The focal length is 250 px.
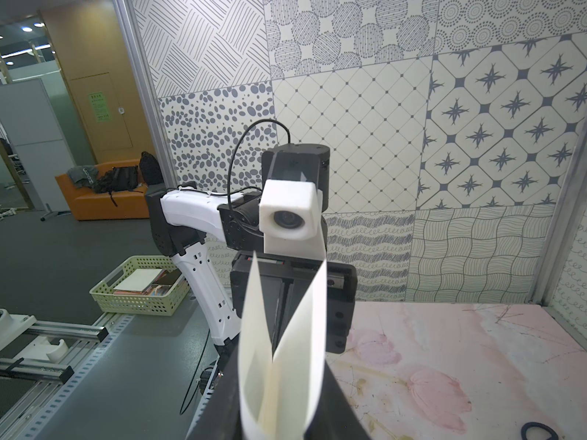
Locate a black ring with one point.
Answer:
[537,430]

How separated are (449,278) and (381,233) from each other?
0.819 ft

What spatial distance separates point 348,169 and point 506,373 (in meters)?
0.53

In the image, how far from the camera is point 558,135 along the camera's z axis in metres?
0.60

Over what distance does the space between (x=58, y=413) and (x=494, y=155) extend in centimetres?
116.8

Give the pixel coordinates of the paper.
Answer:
[283, 343]

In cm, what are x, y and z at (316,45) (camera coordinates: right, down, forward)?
(4.9, -37.2, 56.0)

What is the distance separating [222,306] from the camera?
0.51m

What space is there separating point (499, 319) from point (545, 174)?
1.145ft

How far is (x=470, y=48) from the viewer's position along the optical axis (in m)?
0.55

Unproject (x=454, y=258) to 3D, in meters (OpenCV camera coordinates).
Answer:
(0.454, 0.102, 0.748)

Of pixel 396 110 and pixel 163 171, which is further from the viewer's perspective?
pixel 163 171

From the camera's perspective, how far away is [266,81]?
59.9cm

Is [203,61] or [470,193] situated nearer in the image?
[203,61]

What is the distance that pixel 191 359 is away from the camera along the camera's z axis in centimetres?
63.4

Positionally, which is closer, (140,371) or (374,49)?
(374,49)

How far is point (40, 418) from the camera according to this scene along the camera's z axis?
52.4 centimetres

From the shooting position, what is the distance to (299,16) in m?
0.54

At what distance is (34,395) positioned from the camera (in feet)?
1.86
